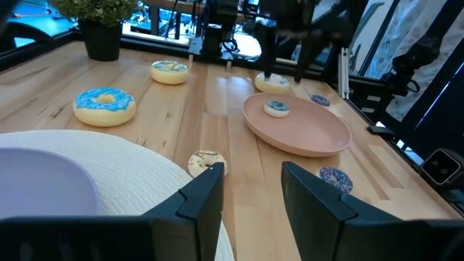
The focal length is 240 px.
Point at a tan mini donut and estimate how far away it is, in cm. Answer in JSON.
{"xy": [204, 158], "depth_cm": 28.5}
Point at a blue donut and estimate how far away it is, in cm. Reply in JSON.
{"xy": [85, 101], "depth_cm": 32.0}
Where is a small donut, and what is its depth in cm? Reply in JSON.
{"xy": [104, 106], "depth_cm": 31.7}
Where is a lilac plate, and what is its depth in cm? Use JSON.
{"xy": [47, 185], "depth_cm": 22.0}
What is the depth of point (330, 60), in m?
0.689
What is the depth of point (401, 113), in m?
2.515
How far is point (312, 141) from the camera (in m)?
0.395
